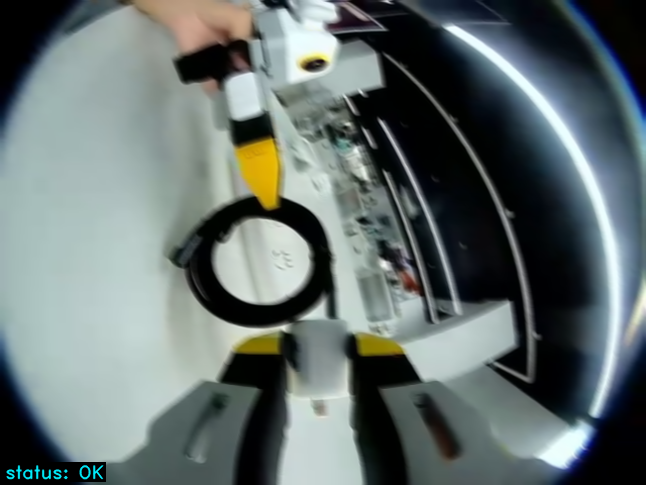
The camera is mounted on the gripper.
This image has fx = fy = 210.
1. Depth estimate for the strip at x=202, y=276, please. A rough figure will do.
13 cm
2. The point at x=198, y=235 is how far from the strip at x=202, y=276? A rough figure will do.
3 cm
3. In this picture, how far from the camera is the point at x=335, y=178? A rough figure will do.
282 cm
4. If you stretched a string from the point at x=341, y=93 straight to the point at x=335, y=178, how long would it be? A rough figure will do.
299 cm
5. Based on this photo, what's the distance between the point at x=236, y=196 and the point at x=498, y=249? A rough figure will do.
341 cm
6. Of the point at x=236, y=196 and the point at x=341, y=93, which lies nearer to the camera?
The point at x=236, y=196
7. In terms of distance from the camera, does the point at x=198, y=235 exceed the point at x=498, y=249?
No
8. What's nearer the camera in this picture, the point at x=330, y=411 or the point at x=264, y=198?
The point at x=264, y=198
